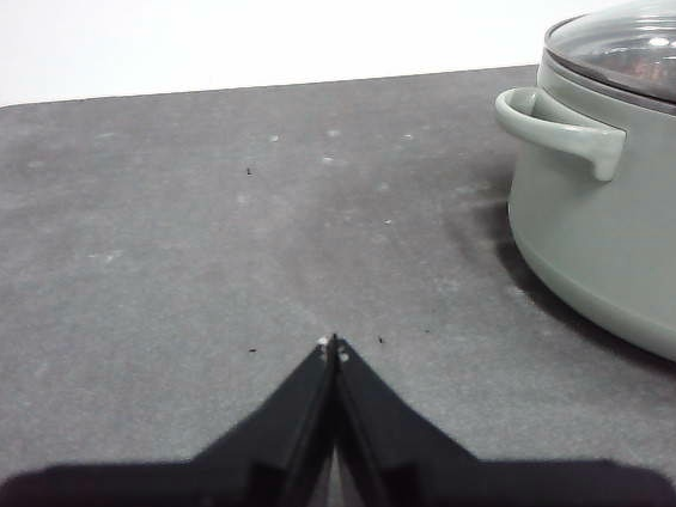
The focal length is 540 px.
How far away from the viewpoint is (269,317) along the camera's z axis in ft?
1.096

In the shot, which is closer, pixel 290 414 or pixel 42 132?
pixel 290 414

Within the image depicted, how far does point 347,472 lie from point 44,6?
73.1cm

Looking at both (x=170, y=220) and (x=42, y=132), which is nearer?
(x=170, y=220)

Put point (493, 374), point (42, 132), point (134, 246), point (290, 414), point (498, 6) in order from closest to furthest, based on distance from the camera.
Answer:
1. point (290, 414)
2. point (493, 374)
3. point (134, 246)
4. point (42, 132)
5. point (498, 6)

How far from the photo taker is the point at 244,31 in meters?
0.701

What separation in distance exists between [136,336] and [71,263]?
10.5 cm

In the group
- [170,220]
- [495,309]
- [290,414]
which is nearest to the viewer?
[290,414]

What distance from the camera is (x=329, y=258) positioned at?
38.6cm

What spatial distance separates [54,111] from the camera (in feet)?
2.210

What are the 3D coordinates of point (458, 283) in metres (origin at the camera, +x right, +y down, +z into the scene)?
(0.079, 0.020, 0.357)

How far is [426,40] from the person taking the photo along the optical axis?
747 mm

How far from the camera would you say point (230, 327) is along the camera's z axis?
0.327 m

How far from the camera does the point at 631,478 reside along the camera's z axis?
0.182 ft

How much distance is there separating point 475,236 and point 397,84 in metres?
0.390

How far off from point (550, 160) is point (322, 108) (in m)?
0.413

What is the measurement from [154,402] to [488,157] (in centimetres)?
38.1

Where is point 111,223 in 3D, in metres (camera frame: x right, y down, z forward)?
(-0.182, -0.025, 0.436)

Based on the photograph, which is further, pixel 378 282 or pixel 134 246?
pixel 134 246

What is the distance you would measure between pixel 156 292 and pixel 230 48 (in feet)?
1.503

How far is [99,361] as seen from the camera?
0.305 metres

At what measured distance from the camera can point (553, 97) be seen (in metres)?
0.283

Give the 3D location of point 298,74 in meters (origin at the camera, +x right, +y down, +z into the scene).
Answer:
(-0.054, -0.245, 0.743)
